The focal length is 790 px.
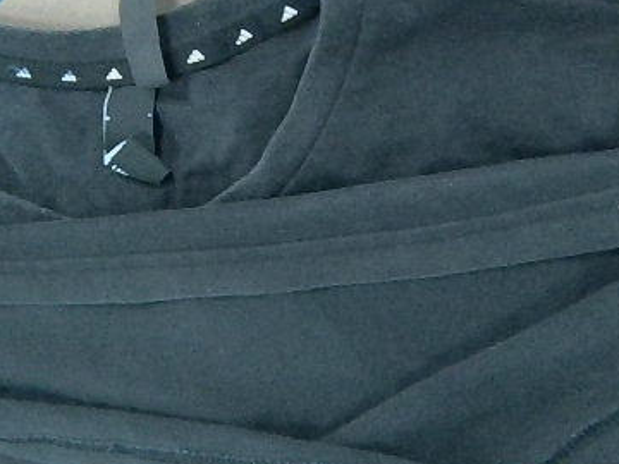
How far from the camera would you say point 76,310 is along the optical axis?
32.8 centimetres

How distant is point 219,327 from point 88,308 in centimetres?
5.7

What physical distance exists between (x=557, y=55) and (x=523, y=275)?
0.08 m

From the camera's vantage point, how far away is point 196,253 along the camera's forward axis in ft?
1.03

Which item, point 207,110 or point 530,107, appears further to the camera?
point 207,110

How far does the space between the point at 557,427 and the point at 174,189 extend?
0.548ft

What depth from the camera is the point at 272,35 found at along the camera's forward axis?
0.962 ft

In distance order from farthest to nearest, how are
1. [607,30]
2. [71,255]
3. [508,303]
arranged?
[71,255] > [508,303] > [607,30]

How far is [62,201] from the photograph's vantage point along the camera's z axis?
1.073 ft

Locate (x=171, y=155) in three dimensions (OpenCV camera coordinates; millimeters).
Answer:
(-55, -30, 311)

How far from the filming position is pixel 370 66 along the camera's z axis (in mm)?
290

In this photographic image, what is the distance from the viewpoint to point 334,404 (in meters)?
0.32

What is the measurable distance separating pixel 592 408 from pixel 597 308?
3.5 centimetres

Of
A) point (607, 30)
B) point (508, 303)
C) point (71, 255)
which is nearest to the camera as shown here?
point (607, 30)

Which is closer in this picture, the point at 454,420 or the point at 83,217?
the point at 454,420

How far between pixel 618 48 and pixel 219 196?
0.15 m

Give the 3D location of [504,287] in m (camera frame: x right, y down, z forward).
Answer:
(0.071, 0.020, 0.296)

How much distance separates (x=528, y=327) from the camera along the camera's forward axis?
0.29 metres

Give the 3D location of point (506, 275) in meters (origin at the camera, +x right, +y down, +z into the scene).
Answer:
(0.071, 0.016, 0.295)

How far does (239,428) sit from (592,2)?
0.20 metres

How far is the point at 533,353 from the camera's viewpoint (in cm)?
29.2

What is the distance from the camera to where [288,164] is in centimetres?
30.3

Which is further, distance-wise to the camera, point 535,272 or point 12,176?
point 12,176
